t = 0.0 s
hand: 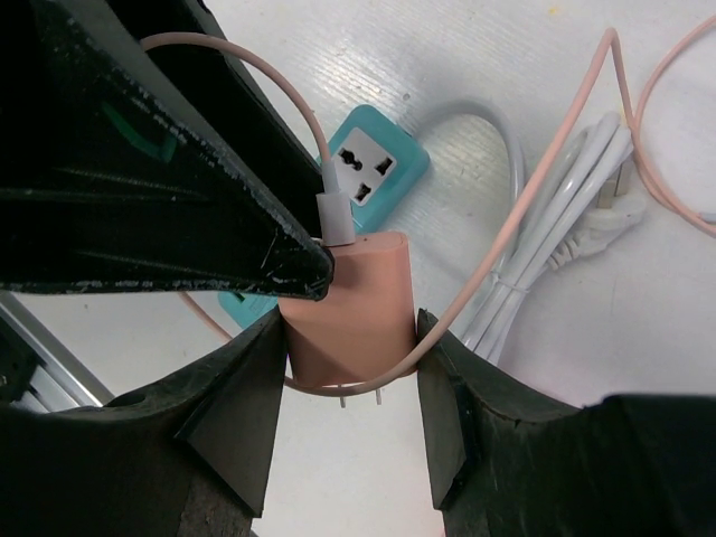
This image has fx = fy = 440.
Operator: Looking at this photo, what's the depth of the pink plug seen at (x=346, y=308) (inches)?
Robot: 5.1
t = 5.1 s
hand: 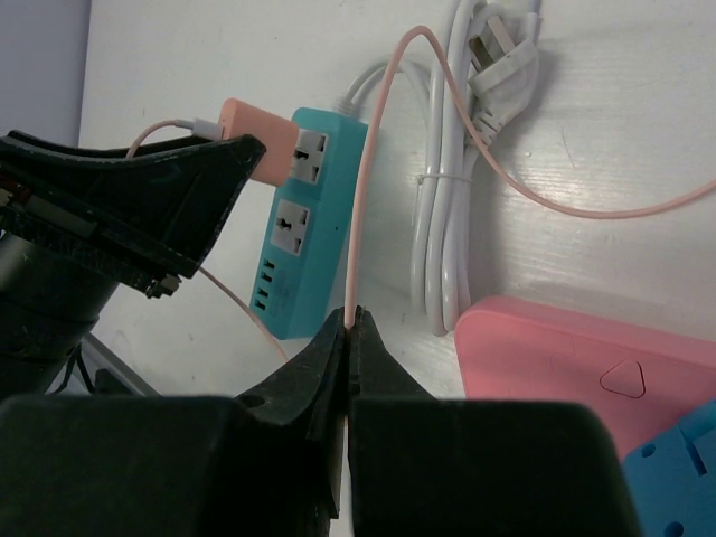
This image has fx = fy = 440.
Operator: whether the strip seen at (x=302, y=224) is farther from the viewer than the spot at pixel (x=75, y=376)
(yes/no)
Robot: No.
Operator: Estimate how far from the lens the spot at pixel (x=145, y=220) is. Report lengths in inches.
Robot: 8.9
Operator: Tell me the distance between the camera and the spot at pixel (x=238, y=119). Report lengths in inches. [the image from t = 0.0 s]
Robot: 5.1
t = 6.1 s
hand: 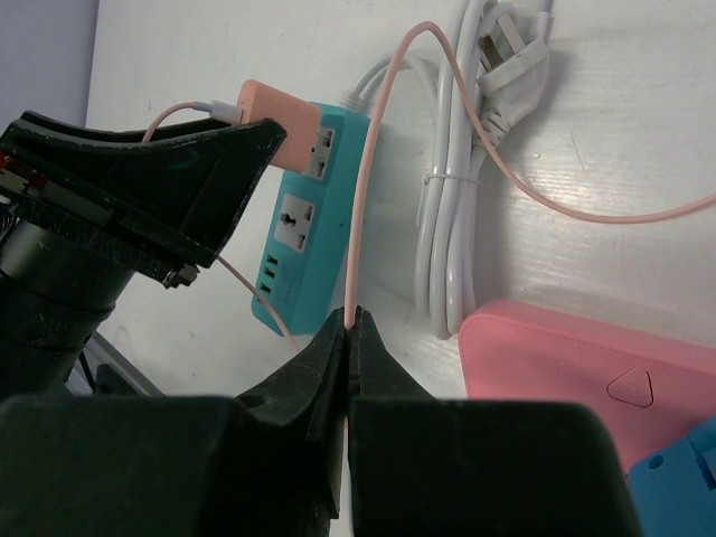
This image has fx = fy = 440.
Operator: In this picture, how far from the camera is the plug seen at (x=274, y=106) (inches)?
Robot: 9.6
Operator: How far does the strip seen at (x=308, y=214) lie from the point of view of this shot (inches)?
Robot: 11.5
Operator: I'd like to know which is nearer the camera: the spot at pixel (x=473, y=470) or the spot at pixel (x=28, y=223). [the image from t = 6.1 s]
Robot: spot at pixel (x=473, y=470)
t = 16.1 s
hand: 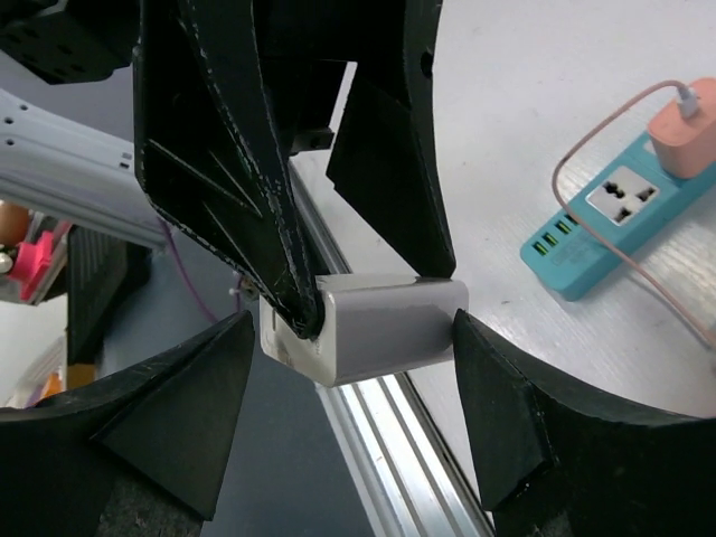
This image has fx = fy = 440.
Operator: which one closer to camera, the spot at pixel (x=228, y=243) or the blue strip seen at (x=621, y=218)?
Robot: spot at pixel (x=228, y=243)
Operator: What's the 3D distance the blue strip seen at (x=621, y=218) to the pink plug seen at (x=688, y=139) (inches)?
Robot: 2.5
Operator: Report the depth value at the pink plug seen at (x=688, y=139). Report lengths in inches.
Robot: 9.6
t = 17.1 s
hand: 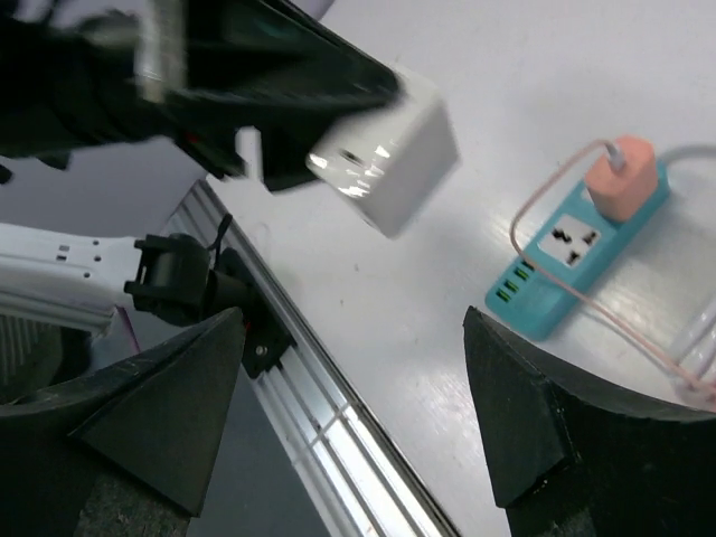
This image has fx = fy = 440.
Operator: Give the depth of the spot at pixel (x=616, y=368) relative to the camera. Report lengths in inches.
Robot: 12.2
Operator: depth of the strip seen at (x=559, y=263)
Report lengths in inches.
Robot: 12.9
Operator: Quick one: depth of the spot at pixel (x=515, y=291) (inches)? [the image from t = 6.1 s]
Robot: 9.1
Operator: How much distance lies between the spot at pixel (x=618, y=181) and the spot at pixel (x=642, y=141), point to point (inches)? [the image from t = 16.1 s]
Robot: 1.2
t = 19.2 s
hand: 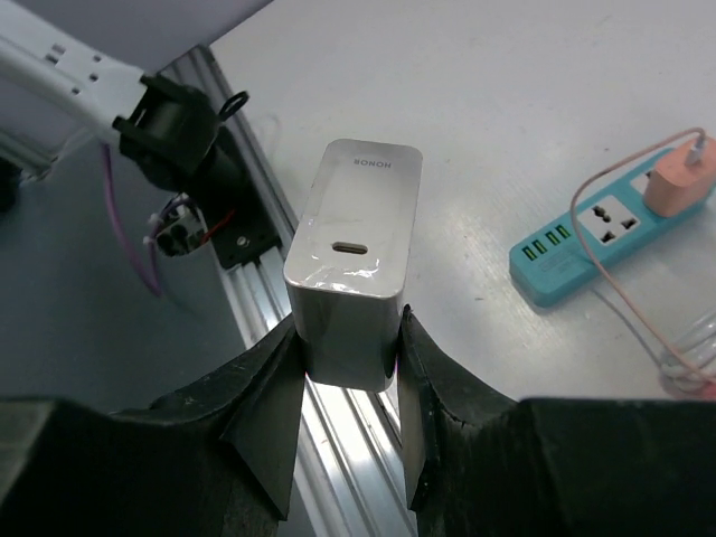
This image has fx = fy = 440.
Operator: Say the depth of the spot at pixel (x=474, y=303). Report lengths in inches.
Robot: 14.8
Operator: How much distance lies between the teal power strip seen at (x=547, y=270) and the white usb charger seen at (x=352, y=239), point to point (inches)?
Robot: 10.6
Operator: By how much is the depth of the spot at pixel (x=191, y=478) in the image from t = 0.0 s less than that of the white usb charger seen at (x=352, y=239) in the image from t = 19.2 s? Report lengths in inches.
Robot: 1.5
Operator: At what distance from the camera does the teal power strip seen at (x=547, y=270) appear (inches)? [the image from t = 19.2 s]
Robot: 13.2
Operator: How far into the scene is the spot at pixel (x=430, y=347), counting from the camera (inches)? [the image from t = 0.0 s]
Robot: 4.5
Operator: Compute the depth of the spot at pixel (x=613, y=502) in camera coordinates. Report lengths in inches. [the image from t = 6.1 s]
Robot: 1.1
